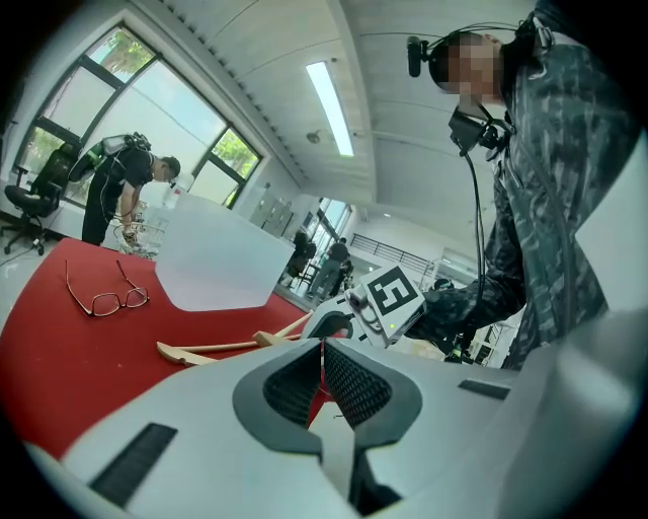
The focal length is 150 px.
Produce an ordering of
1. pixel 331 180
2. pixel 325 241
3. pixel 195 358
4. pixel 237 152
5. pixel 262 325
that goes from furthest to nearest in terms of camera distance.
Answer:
pixel 325 241 → pixel 331 180 → pixel 237 152 → pixel 262 325 → pixel 195 358

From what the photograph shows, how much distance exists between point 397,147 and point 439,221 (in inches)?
67.79

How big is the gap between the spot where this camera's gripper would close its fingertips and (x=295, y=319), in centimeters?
51.4

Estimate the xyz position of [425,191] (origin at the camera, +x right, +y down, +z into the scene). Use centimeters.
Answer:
(180.3, -122.1, 227.9)

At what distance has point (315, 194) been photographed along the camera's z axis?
144.67 inches

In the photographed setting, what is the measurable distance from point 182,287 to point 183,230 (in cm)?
12.3

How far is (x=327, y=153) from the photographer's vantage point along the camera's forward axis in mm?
2547

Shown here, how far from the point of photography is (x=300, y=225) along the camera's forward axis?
173.32 inches

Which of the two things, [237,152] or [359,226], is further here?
[359,226]

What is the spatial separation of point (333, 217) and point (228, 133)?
3424 mm

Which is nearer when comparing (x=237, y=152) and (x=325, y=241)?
(x=237, y=152)

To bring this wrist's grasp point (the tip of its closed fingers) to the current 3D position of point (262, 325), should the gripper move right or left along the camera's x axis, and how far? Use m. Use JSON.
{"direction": "left", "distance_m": 0.188}

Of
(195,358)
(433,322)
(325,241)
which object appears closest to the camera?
(195,358)

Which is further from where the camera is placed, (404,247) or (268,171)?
(404,247)

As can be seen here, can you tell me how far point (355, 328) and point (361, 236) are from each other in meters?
4.55

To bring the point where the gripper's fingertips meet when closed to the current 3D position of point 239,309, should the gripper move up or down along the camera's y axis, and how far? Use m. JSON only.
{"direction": "down", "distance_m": 0.103}

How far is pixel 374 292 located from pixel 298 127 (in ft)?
10.02

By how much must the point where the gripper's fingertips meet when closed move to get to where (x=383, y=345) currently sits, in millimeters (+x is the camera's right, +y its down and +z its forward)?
(72, 60, 72)

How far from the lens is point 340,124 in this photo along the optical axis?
144.5 centimetres

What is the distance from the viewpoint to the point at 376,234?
14.411 ft

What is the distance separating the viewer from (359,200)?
10.424 ft

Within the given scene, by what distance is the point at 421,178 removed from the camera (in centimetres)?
207.9

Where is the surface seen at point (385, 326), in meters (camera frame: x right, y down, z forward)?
(0.074, 0.080, 0.168)

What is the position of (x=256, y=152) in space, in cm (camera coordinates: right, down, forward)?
(-141.6, -228.0, 270.1)

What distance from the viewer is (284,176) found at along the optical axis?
3250 mm

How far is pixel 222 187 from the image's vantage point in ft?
8.27

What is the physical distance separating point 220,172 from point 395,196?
3.47 meters
